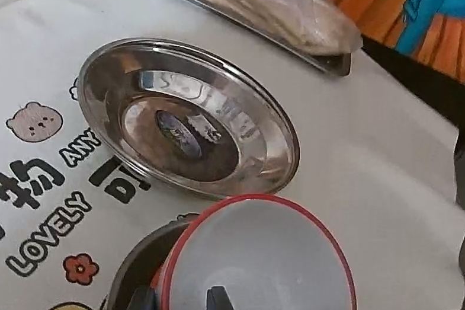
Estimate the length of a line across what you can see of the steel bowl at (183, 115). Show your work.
Real size ≈ 16.4 cm
Edges: (77, 80), (298, 154)
Size in pixels = √((298 − 77)² + (154 − 80)²) = 233 px
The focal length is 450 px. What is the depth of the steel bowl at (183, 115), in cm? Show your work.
Distance = focal length × real size / size in pixels = 450 × 16.4 / 233 = 31.7 cm
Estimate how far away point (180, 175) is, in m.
0.29
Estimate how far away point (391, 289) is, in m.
0.31
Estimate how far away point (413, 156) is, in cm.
46.2
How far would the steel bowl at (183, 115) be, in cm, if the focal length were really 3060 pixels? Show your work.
Distance = focal length × real size / size in pixels = 3060 × 16.4 / 233 = 215.4 cm
